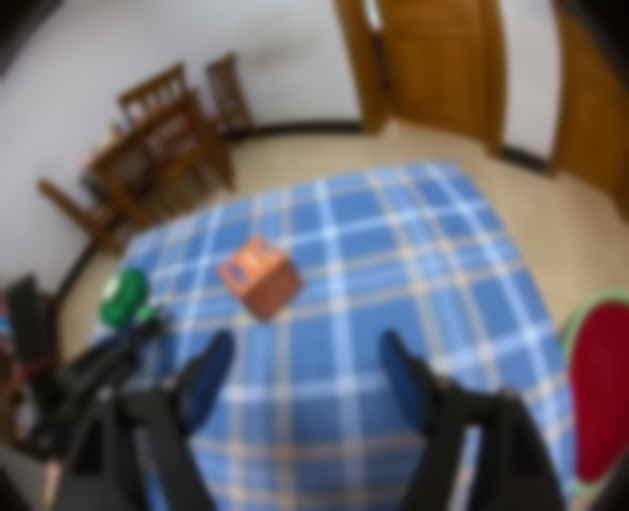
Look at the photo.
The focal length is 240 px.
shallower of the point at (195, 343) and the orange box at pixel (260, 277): the orange box at pixel (260, 277)
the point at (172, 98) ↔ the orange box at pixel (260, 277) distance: 51.6 in
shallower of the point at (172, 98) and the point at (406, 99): the point at (172, 98)
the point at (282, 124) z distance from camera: 71.3 in
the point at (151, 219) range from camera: 56.4 in
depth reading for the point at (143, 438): 6.0 in
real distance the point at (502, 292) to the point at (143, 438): 14.0 in
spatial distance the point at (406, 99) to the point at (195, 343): 80.0 in
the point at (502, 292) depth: 6.1 in
